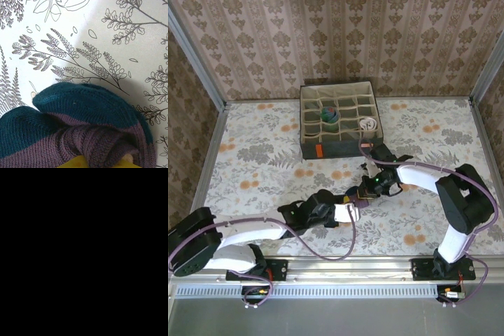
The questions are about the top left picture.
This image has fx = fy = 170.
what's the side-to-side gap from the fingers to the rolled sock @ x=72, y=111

1.5 centimeters left, approximately.

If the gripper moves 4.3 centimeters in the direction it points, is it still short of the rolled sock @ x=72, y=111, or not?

no

